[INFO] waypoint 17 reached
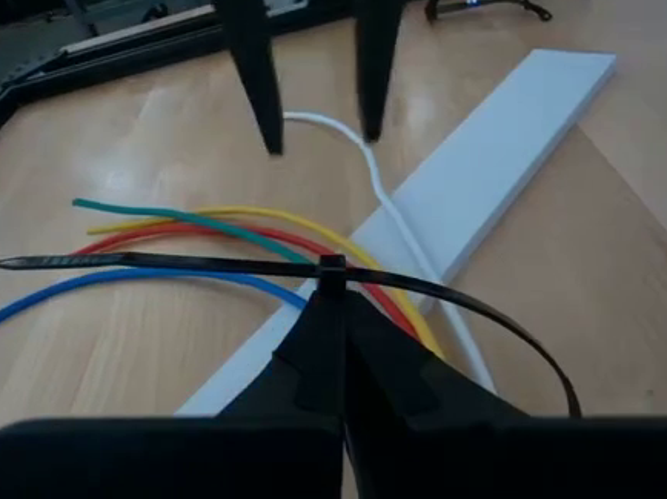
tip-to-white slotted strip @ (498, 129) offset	100 mm right / 12 mm up / 182 mm forward
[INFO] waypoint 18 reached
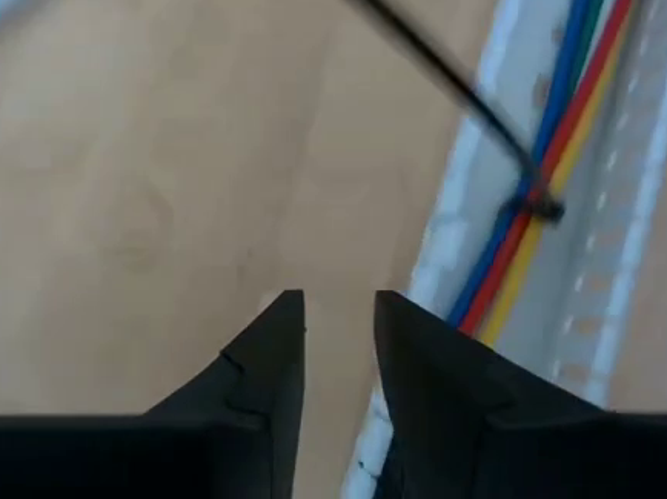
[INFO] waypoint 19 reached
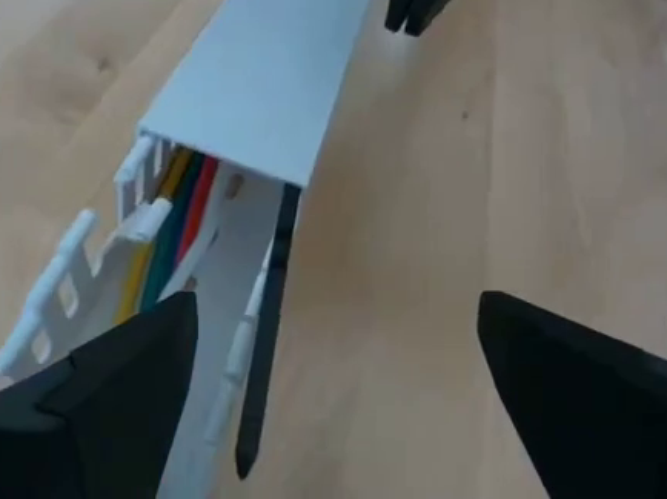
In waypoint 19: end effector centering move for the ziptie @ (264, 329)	18 mm left / 5 mm down
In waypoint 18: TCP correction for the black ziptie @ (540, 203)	71 mm right / 5 mm up
